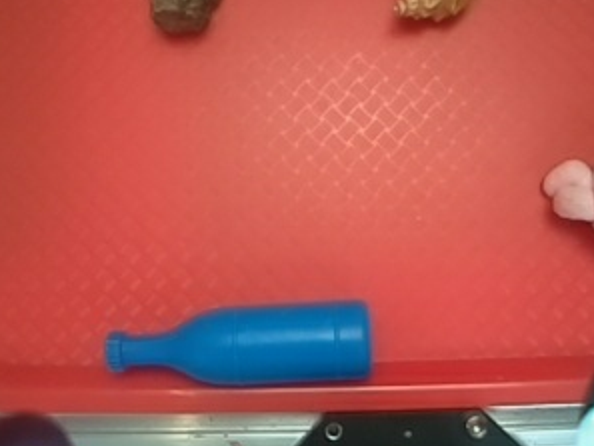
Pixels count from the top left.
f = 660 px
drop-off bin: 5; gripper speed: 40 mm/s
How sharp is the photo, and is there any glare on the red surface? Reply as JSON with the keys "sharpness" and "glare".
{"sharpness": "slightly soft", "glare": true}

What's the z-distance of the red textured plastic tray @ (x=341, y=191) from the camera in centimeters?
29.4

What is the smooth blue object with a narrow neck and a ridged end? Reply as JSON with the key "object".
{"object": "toy plastic bottle"}

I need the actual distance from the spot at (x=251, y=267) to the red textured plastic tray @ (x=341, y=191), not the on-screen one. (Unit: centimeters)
5.2

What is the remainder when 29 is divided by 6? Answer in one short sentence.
The remainder is 5.

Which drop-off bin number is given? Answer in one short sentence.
The drop-off bin number is 5.

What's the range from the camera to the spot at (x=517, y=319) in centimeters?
28.2

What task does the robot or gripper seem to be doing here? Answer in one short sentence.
It seems to be picking up or sorting small objects lying on a red surface.

